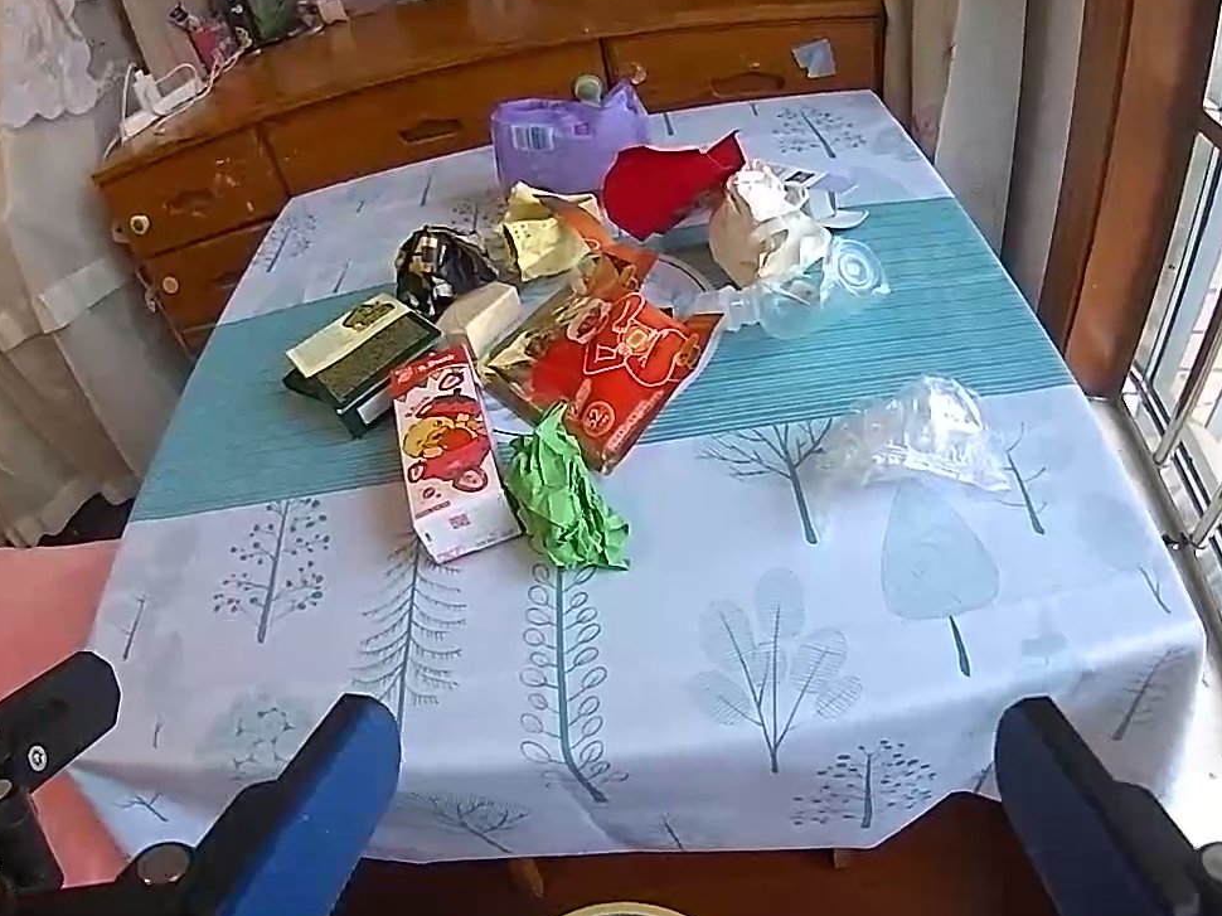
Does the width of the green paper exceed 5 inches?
no
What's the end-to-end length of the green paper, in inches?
3.2
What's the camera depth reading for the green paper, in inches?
15.9
